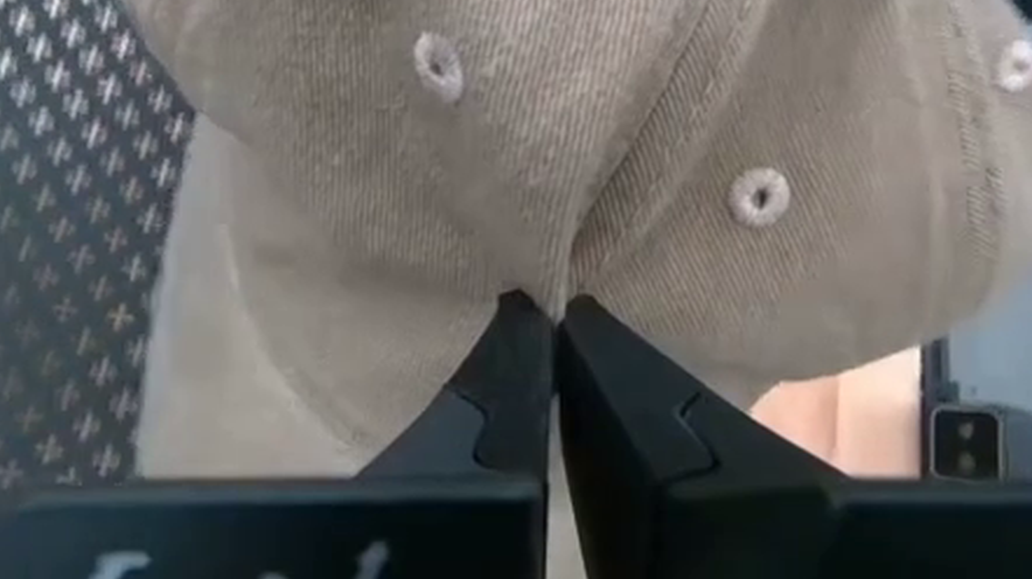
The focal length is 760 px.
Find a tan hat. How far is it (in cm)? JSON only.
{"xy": [582, 29], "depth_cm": 9.4}
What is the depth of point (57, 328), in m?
0.225
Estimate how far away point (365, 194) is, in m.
0.107
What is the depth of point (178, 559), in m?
0.035
